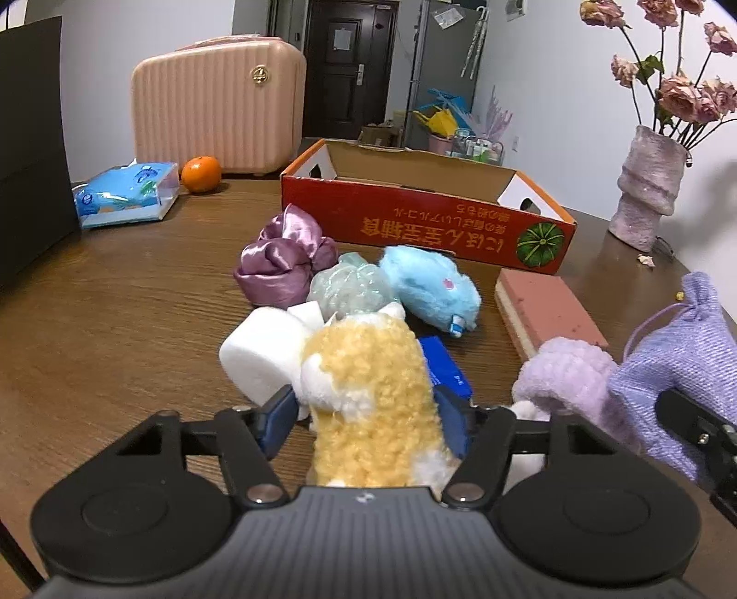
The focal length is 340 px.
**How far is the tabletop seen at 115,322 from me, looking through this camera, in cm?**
23.2 centimeters.

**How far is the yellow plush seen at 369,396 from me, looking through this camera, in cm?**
11.8 centimeters.

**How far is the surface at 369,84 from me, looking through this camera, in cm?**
389.3 centimeters.

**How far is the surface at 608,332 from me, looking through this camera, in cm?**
29.3 centimeters.

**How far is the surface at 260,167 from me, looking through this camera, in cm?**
50.8 centimeters.

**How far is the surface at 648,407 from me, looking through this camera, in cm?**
12.6 centimeters.

